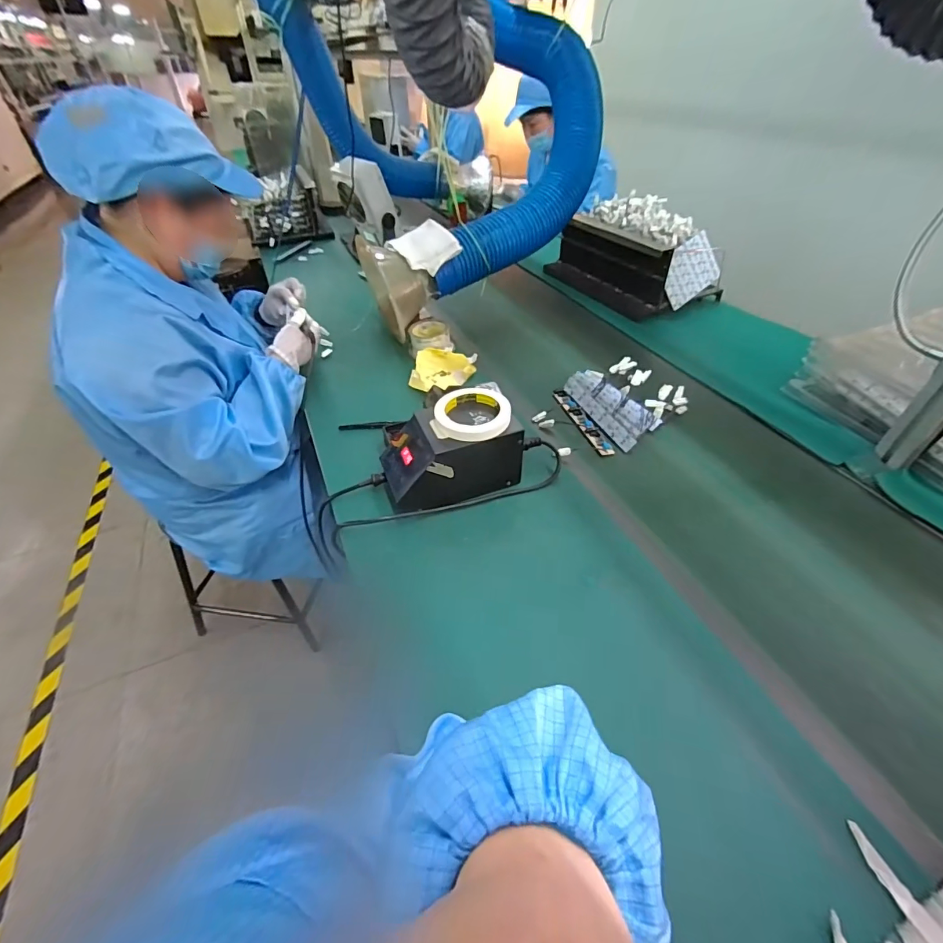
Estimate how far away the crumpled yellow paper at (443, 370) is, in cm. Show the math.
Endpoints: (412, 370), (476, 370)
Real size ≈ 12.5 cm
Apparent size = 476 − 412 = 64 px
Focal length ≈ 440 px
Distance from the camera = focal length × real size ÷ apparent size = 440 × 12.5 ÷ 64 = 85.9 cm
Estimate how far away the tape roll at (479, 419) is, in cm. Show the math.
Endpoints: (430, 421), (510, 421)
Real size ≈ 11.0 cm
Apparent size = 510 − 430 = 80 px
Distance from the camera = focal length × real size ÷ apparent size = 440 × 11.0 ÷ 80 = 60.5 cm
